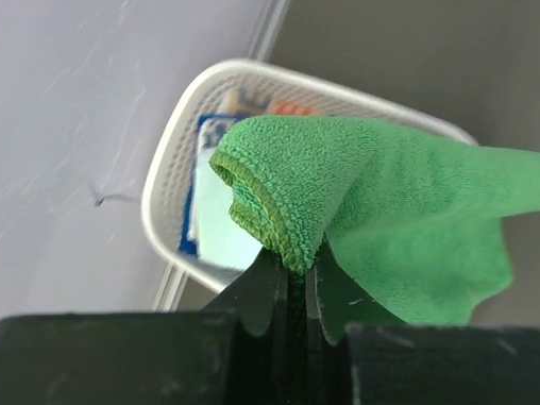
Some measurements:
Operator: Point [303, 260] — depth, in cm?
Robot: 11 centimeters
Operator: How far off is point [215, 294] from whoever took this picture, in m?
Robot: 0.56 meters
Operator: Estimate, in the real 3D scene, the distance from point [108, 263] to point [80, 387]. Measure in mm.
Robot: 556 millimeters
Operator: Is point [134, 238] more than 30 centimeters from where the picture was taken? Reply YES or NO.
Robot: YES
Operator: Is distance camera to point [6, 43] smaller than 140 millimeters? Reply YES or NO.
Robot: NO
